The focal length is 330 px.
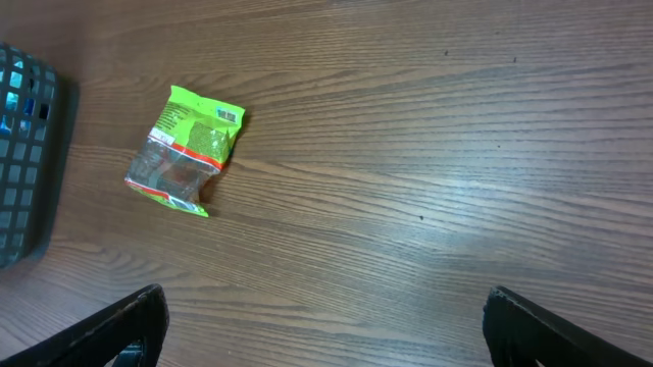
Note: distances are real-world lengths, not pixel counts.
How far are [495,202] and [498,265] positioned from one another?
6.1 cm

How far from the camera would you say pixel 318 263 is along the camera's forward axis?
0.385m

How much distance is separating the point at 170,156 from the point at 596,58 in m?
0.486

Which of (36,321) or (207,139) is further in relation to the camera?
(36,321)

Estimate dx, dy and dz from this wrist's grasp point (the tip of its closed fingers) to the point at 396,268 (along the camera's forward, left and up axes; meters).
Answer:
(0.256, -0.077, -0.057)

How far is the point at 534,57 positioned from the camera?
12.82 inches

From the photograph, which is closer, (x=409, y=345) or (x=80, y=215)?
(x=409, y=345)

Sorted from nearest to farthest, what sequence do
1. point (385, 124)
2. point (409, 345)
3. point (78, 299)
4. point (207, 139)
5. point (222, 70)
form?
point (409, 345) < point (385, 124) < point (207, 139) < point (222, 70) < point (78, 299)

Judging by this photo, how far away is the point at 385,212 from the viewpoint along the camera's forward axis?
1.192ft

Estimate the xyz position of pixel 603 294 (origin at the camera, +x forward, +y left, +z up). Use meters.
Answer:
(0.282, -0.241, -0.097)

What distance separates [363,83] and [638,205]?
0.931ft

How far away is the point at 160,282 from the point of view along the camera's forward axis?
0.473 m

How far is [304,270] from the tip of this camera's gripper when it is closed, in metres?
0.305

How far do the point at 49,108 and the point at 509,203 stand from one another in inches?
27.62

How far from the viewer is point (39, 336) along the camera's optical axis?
56.1cm

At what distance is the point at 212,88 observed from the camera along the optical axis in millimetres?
481

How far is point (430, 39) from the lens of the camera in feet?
1.208

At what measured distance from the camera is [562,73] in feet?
1.031

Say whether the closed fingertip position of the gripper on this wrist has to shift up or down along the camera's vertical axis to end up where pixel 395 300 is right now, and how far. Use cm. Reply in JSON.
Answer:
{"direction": "down", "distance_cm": 9.0}

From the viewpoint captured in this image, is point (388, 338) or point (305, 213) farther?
point (305, 213)

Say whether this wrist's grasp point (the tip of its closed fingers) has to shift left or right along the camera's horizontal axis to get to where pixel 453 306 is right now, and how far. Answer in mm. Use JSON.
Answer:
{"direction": "right", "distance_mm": 129}

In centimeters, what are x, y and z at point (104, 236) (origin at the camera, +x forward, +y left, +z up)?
(52.9, 35.3, -8.7)

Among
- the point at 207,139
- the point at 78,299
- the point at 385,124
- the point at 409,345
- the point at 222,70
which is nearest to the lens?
the point at 409,345

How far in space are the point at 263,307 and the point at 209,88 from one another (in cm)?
31.6

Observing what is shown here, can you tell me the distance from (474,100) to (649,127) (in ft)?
0.469

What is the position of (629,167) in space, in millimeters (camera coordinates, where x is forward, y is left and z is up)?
(286, -267, 13)

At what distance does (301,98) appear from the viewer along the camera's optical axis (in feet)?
1.384
